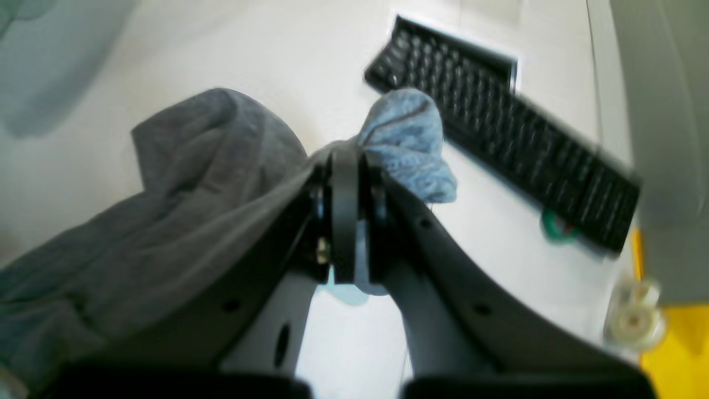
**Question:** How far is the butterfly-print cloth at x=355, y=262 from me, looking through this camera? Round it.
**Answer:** Not in view

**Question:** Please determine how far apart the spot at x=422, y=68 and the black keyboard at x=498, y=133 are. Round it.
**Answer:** 15cm

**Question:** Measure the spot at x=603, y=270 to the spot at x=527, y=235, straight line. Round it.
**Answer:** 13cm

